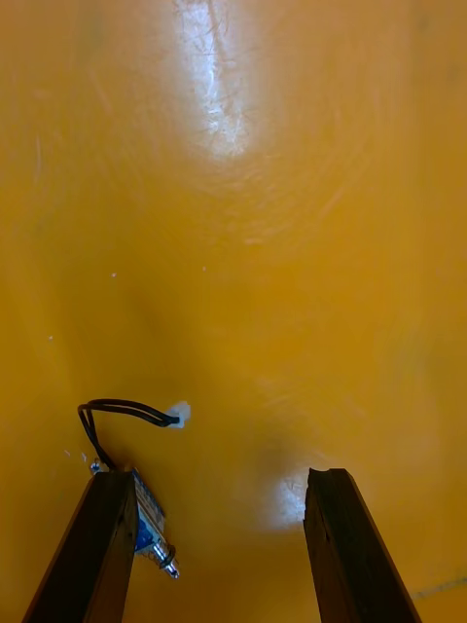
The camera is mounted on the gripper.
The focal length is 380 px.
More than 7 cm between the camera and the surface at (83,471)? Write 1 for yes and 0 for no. 1
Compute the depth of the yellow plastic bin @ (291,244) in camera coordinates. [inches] 5.2 in
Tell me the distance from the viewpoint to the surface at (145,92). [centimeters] 11.5 cm
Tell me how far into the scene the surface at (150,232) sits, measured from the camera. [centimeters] 12.5 cm
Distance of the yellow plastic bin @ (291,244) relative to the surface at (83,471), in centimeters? 11.3 cm
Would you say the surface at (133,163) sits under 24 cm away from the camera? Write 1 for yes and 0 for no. 1
